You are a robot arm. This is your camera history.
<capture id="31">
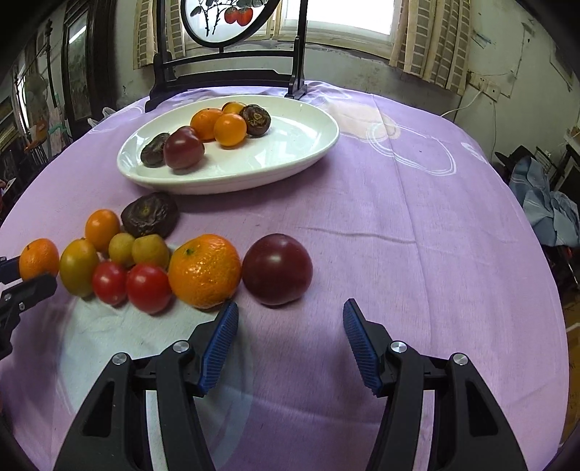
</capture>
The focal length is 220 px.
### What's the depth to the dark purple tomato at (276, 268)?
Roughly 10.6cm

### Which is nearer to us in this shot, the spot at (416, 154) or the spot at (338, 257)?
The spot at (338, 257)

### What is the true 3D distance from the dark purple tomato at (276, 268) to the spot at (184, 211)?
Roughly 10.9cm

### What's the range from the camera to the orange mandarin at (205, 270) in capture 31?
Roughly 10.6cm

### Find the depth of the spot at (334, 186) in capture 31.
Roughly 20.0cm

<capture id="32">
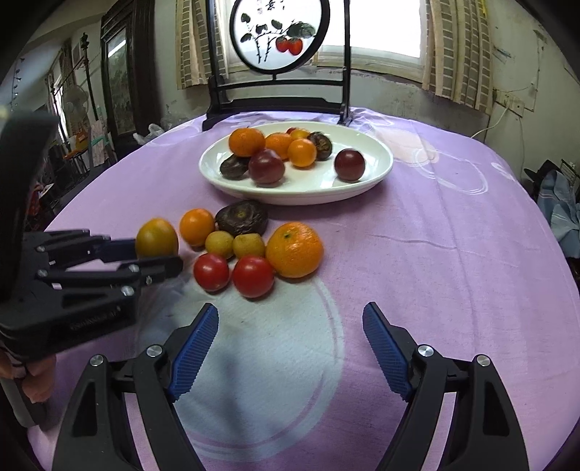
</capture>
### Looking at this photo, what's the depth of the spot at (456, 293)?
Roughly 14.8cm

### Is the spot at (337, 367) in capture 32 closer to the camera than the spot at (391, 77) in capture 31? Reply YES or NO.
YES

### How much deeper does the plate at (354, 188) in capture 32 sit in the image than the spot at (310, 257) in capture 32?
Roughly 3.8cm

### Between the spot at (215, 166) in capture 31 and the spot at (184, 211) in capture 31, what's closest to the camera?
The spot at (184, 211) in capture 31

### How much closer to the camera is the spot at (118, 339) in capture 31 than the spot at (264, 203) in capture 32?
11.1cm

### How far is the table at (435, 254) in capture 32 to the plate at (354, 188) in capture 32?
Roughly 9.9cm

